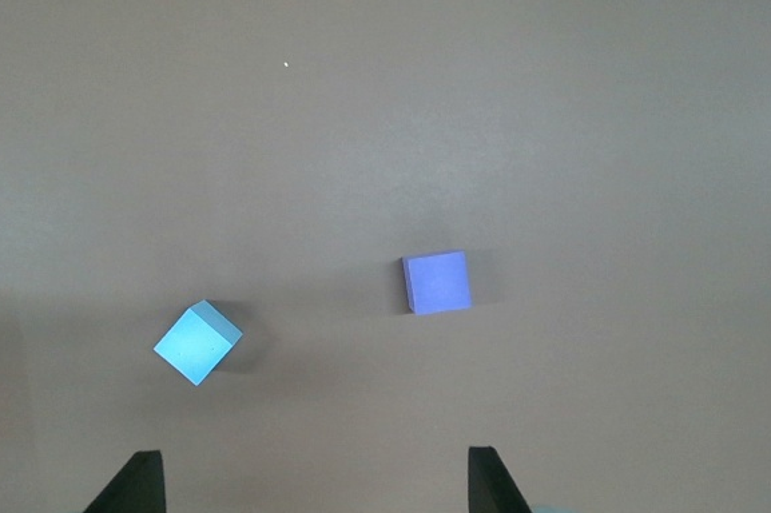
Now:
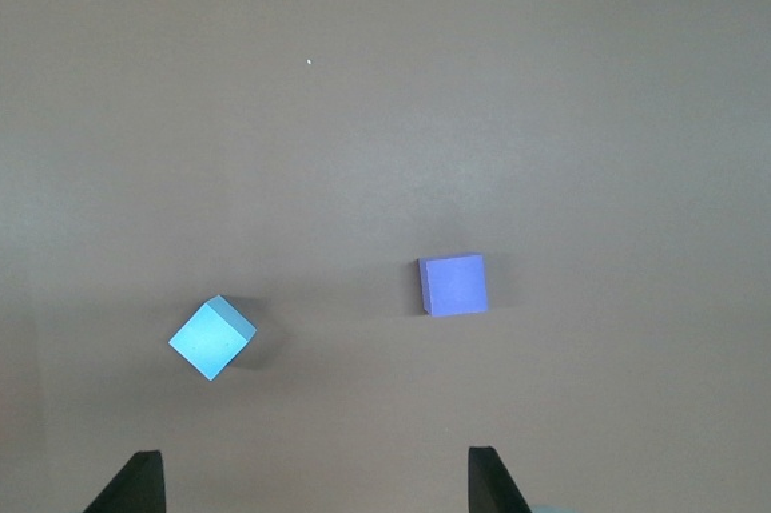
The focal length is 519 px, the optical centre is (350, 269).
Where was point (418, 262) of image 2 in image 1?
[402, 261]
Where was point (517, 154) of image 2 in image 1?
[497, 149]
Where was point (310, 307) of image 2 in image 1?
[295, 310]
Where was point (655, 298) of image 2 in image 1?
[641, 289]
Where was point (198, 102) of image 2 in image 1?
[176, 108]
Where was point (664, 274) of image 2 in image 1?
[649, 265]
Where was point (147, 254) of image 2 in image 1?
[131, 261]
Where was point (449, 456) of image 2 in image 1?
[441, 454]
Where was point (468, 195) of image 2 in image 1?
[449, 192]
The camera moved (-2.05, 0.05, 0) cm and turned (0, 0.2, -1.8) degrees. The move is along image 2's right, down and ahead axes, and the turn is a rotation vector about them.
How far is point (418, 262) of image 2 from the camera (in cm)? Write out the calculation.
In image 1: (402, 261)
Lens distortion: small
With the camera's turn undone = (402, 261) rotated by (0, -0.2, 1.8) degrees = (400, 263)
Shift in x = 400 - 418 = -18 px
Pixels from centre = 400 - 350 = 50 px
Depth = (focal length * move right - pixels from centre * move ahead) / shift = (519 * (-2.05) - 50 * 0) / (-18) = (-1063.95 - 0) / (-18) = -1063.95 / (-18) = 59.1 cm
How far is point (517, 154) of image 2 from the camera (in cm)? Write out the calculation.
In image 1: (497, 149)
Lens distortion: small
With the camera's turn undone = (497, 149) rotated by (0, -0.2, 1.8) degrees = (499, 154)
Shift in x = 499 - 517 = -18 px
Pixels from centre = 499 - 350 = 149 px
Depth = (focal length * move right - pixels from centre * move ahead) / shift = (519 * (-2.05) - 149 * 0) / (-18) = (-1063.95 - 0) / (-18) = -1063.95 / (-18) = 59.1 cm
